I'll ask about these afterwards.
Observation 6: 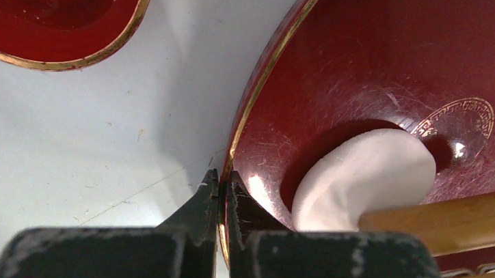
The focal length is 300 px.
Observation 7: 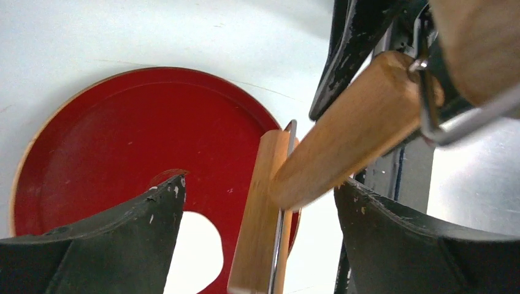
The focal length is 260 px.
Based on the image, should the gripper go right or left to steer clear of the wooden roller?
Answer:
left
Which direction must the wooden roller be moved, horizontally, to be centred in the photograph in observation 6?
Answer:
left
